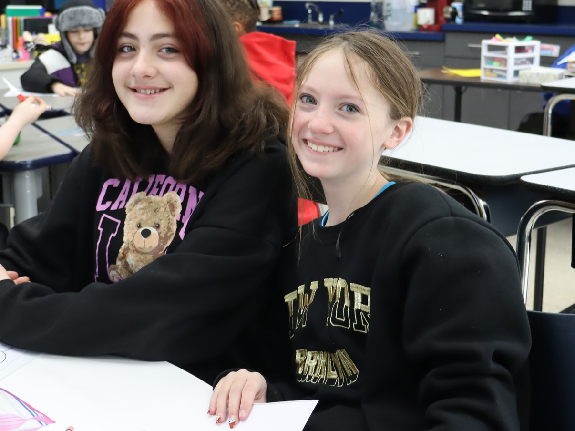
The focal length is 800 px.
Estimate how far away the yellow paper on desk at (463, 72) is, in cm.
433.6
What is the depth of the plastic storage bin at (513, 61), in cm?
405.9
